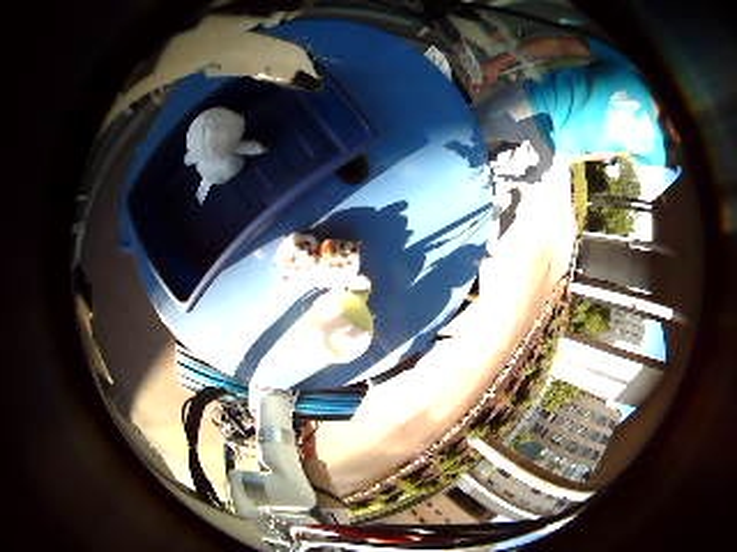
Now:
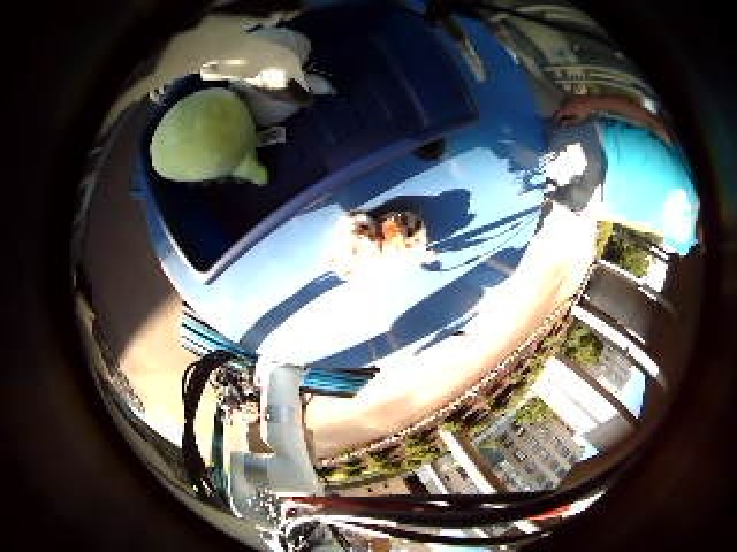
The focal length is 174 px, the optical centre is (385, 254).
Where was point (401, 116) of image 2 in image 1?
[325, 153]
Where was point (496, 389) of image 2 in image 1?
[514, 384]
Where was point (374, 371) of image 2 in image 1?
[364, 388]
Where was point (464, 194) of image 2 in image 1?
[402, 205]
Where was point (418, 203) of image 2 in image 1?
[360, 224]
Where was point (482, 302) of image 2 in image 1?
[452, 302]
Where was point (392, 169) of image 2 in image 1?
[326, 200]
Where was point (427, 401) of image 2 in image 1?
[445, 413]
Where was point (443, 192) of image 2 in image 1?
[381, 207]
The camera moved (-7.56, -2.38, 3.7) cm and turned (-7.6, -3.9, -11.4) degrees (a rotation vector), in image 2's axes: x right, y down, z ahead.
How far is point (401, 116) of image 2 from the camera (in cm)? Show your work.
Same point in image 1: (325, 153)
Lens distortion: too large to triangulate
Depth by eye ≈ 22.6 cm
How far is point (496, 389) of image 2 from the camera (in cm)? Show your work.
Same point in image 1: (514, 384)
Lens distortion: too large to triangulate
Depth by eye ≈ 376.6 cm
